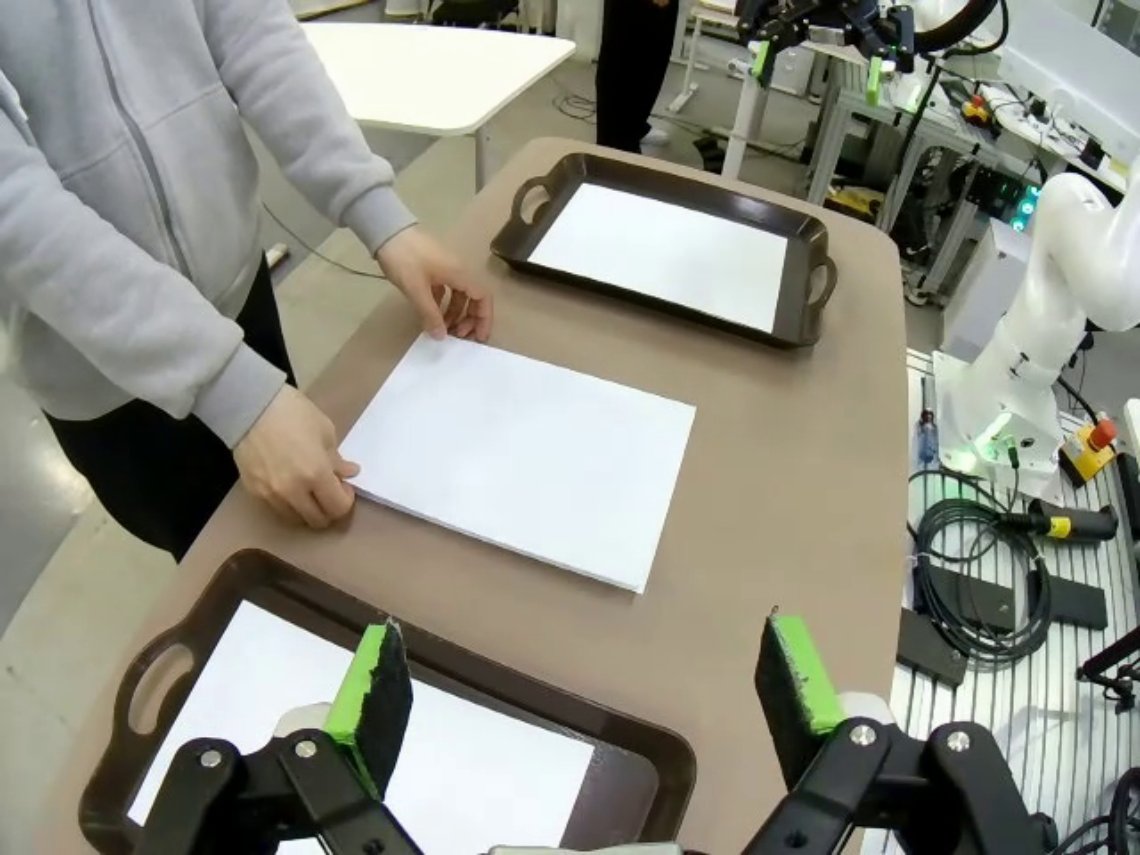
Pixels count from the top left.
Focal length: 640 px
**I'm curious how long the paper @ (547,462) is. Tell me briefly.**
Around 11.6 inches, longest side.

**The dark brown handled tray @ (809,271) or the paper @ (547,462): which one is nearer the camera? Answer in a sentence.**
That would be the paper.

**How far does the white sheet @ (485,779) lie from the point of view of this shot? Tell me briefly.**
Approximately 15.8 inches.

